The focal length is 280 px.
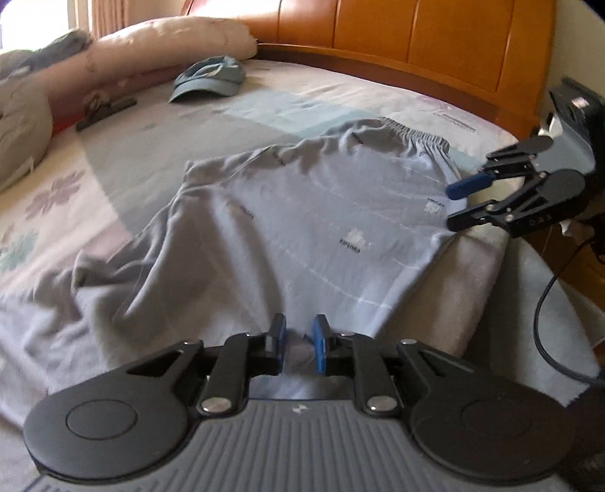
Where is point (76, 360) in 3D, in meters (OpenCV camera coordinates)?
(-0.149, 0.070, 0.134)

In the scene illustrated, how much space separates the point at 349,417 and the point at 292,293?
0.436 ft

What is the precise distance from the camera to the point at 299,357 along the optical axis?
155mm

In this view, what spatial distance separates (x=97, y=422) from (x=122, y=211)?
26.2cm

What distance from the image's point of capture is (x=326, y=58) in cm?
74.1

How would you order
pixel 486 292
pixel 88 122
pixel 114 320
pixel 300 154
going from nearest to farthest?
pixel 114 320
pixel 486 292
pixel 300 154
pixel 88 122

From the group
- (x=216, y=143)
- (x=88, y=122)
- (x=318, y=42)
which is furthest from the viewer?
(x=318, y=42)

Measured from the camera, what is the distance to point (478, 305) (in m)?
0.193

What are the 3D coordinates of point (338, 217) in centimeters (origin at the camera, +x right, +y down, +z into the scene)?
(3.3, -3.3, 24.1)

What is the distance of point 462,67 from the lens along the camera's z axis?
50.9 cm

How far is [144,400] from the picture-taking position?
2.15 inches

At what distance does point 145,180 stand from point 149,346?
0.726 feet

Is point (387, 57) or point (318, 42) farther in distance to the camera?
point (318, 42)

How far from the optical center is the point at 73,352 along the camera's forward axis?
13.8 centimetres

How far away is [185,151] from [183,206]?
16.9 centimetres

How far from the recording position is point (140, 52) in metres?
0.544

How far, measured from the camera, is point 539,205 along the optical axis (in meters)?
0.156

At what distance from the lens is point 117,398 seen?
53 millimetres

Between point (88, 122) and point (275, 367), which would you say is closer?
point (275, 367)

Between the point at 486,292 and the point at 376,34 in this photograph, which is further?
the point at 376,34

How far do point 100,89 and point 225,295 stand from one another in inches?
30.39

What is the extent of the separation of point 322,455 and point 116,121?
0.644 m

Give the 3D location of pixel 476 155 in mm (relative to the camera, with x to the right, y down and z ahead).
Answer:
(275, -156, 358)
